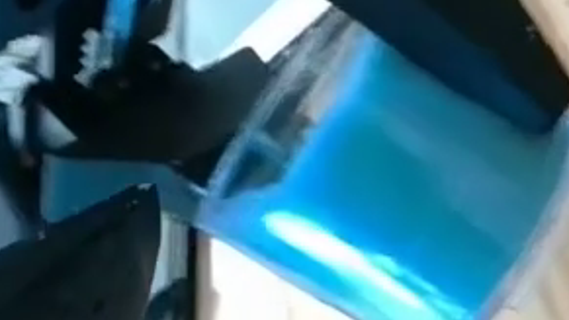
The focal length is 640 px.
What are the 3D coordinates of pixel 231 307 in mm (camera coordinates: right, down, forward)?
(-51, 147, 651)

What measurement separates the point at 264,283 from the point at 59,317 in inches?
21.93

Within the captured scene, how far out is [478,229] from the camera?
8.7 centimetres

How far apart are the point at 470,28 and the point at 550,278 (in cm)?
35.7

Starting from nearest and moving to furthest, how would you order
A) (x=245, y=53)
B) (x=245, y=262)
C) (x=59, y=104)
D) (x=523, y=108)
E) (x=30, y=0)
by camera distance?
(x=523, y=108) < (x=30, y=0) < (x=59, y=104) < (x=245, y=53) < (x=245, y=262)

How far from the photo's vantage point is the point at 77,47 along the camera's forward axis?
0.140 meters

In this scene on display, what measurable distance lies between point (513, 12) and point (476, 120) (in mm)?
17

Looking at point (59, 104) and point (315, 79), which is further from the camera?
point (59, 104)

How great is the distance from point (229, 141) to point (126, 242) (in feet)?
0.158

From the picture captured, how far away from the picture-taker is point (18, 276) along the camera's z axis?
0.077m

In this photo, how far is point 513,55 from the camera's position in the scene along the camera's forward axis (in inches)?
3.34

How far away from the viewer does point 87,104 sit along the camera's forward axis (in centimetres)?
14.4

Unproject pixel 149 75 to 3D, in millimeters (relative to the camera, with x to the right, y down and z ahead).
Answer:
(-32, -20, 152)

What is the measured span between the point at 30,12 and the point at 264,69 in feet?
0.186

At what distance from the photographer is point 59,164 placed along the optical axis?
0.444 feet

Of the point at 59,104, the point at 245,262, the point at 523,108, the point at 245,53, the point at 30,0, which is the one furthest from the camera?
the point at 245,262

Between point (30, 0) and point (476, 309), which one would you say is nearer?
point (476, 309)

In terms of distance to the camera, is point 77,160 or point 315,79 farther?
point 77,160

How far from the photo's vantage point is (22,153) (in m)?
0.151

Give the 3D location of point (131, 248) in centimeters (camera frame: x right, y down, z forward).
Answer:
(-2.1, 1.2, 9.3)

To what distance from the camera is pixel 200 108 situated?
0.145 meters

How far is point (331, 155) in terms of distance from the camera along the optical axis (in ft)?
0.293

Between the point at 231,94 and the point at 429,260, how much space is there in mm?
74
